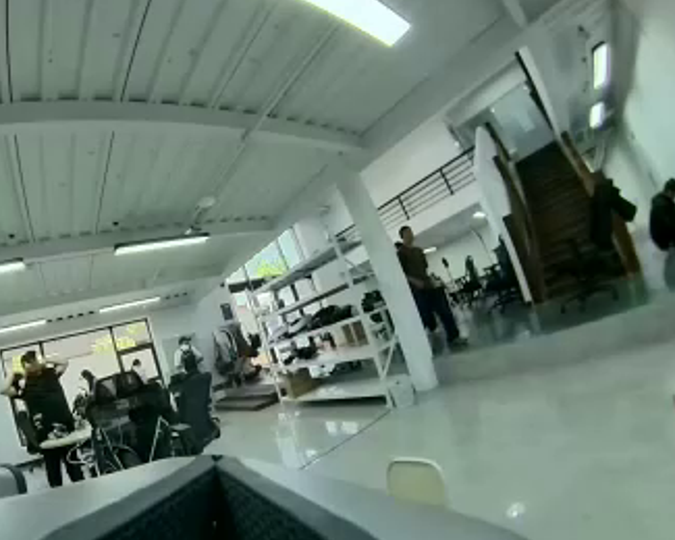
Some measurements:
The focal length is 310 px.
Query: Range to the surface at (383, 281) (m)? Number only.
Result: 3.687
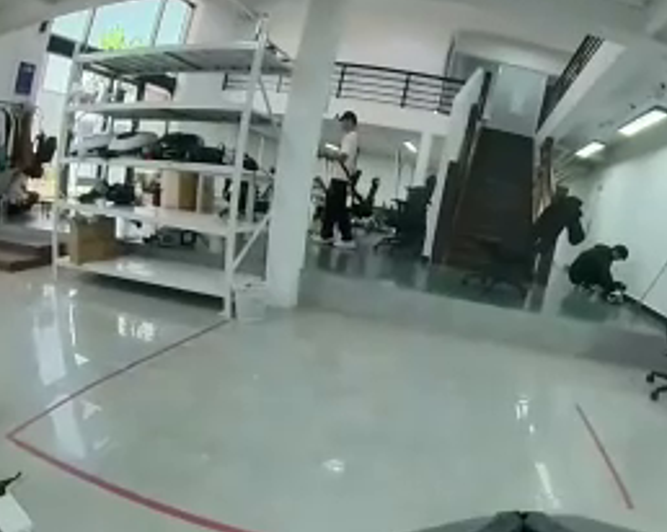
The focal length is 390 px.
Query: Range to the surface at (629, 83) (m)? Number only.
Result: 3.257
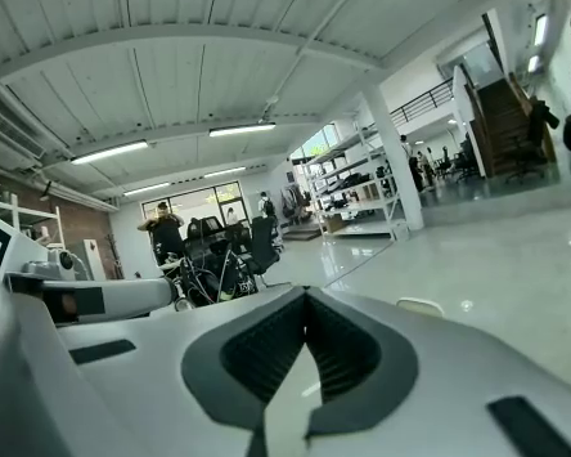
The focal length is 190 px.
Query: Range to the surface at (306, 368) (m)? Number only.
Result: 1.155
